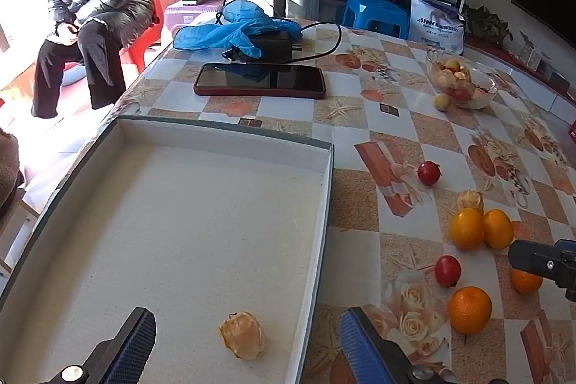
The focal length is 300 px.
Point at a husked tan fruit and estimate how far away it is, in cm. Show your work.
Location: (242, 335)
Endpoints: (225, 345), (262, 328)
Size in pixels = √((262 - 225)² + (345 - 328)²) = 41 px
Real size ≈ 2.3 cm
Depth = focal length × real size / size in pixels = 300 × 2.3 / 41 = 16.8 cm
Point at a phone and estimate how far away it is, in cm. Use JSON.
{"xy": [259, 80], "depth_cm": 33.8}
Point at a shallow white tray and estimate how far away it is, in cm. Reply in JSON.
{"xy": [325, 203], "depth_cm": 20.4}
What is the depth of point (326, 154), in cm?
23.7
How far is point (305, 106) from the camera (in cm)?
31.9
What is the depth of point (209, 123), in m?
0.25
